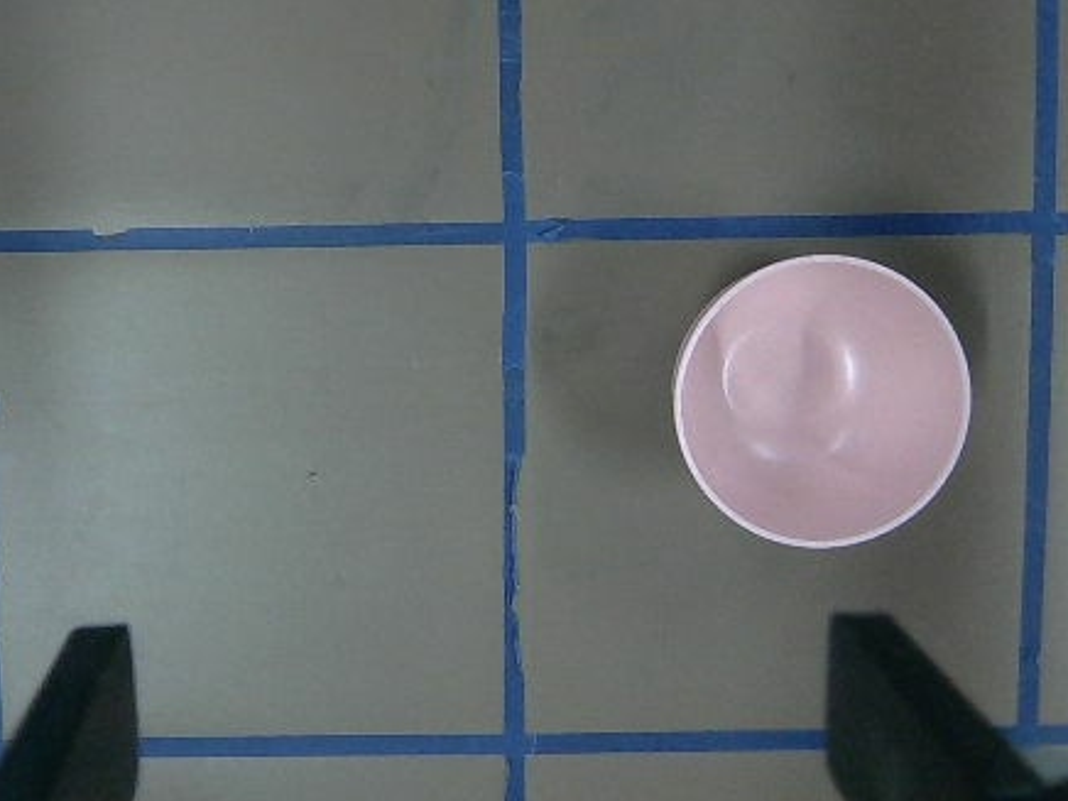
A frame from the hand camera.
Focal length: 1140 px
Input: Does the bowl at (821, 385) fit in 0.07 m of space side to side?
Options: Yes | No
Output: No
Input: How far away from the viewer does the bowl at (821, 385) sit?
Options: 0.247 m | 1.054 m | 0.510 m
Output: 0.510 m
